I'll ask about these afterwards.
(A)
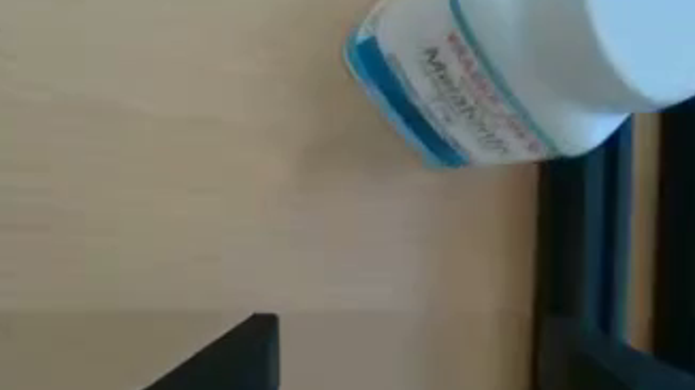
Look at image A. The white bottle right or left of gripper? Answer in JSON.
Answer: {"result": "right"}
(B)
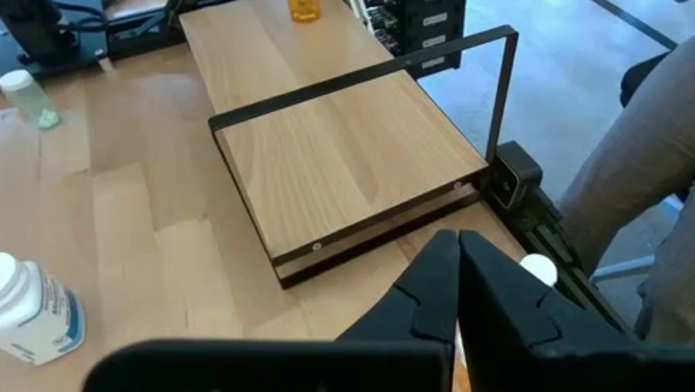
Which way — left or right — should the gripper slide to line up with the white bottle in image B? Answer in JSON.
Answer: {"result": "left"}
